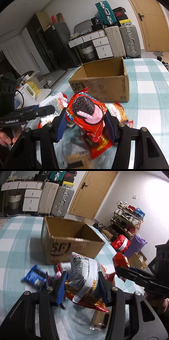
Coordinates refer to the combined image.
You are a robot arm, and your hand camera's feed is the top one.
What distance separates point (102,23) from the camera? Give it in millimetres. Just the number.
1340
So how far away from us is point (30,60) in this picture? Give it in millimetres. Just the number.
2741
Please compare point (122,56) and the red Oreo pack at (86,114) and say which is nearer to the camera.
red Oreo pack at (86,114)
Estimate how far the red Oreo pack at (86,114) lies from point (39,98) in the physical scene. Give it in millimetres. Just the number.
812
